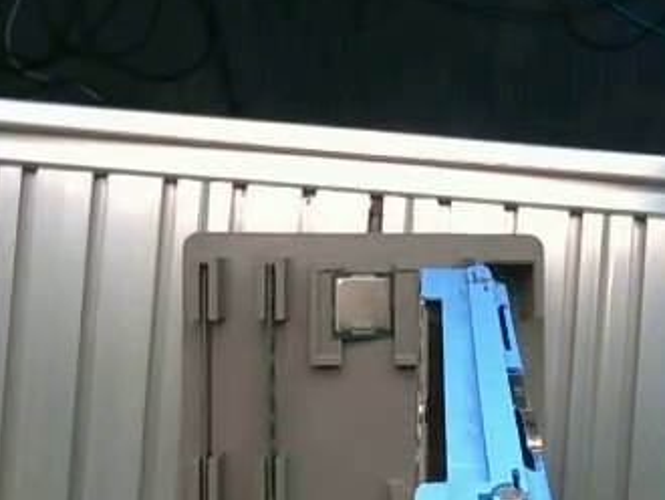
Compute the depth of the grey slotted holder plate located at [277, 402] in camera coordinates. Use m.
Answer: Roughly 0.455 metres.
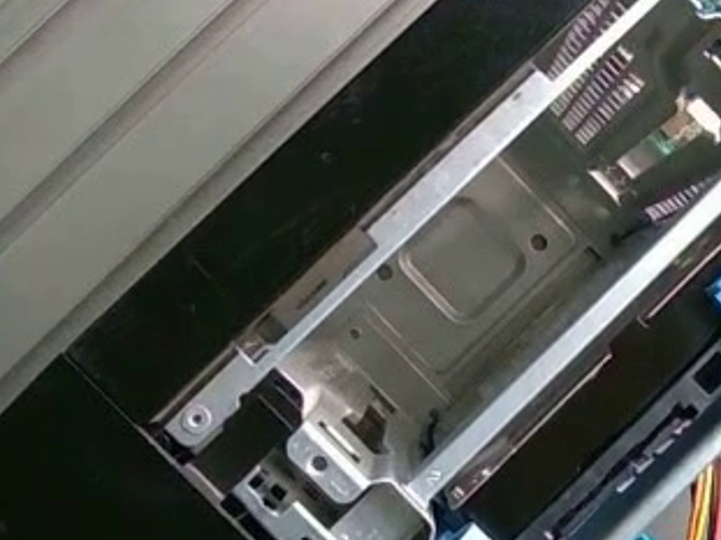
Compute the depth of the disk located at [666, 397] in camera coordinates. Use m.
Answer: Roughly 0.179 metres.
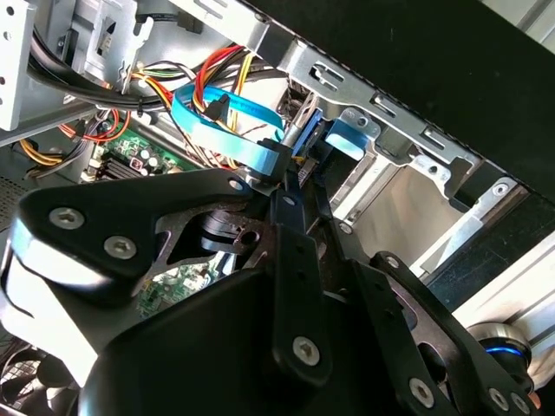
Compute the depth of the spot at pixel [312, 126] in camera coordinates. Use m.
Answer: Roughly 0.150 metres.
